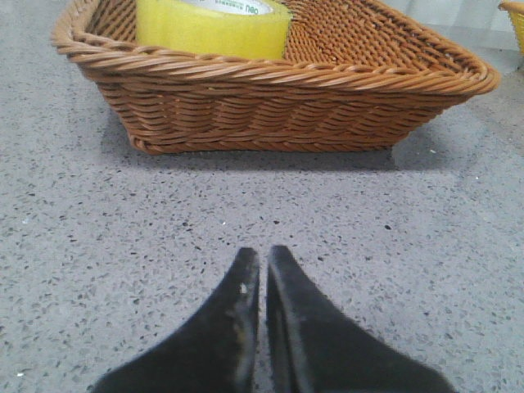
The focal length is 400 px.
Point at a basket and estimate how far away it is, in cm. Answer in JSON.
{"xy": [278, 97], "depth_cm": 20.7}
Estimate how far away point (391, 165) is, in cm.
26.8
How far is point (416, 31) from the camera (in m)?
0.306
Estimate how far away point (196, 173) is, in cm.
22.9
